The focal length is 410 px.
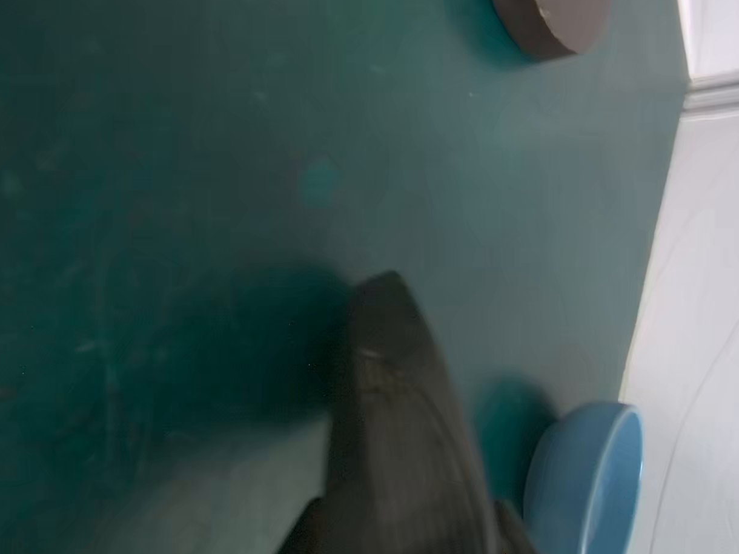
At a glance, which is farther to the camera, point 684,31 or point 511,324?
point 684,31

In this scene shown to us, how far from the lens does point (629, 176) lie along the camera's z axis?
1.186 ft

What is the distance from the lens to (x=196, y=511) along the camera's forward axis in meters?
0.112

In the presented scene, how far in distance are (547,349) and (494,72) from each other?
16.8 centimetres

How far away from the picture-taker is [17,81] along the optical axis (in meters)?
0.081

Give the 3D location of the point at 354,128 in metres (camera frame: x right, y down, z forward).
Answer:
(-0.004, -0.046, 0.137)

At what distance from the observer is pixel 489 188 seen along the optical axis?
19.9cm

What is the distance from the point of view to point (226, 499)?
0.118 meters

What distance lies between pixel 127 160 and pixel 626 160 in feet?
1.263

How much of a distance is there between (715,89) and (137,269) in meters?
0.635

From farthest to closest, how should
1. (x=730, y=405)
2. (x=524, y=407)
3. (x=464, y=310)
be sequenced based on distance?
(x=730, y=405) → (x=524, y=407) → (x=464, y=310)

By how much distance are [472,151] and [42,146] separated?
0.154 m

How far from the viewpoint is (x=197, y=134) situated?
0.104m

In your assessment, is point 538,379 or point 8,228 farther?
point 538,379

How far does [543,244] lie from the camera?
0.815 ft

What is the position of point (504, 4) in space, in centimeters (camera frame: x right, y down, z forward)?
(6.0, -11.1, 17.9)

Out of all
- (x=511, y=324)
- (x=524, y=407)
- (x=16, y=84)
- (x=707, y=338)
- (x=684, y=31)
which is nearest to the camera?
(x=16, y=84)

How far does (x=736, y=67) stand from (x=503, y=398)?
50.4cm

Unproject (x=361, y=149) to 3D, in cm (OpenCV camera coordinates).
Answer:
(-0.2, -4.0, 14.0)

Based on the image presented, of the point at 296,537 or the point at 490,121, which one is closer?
the point at 296,537

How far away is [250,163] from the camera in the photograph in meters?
0.114

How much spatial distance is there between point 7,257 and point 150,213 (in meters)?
0.026

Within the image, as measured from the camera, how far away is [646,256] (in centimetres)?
44.2
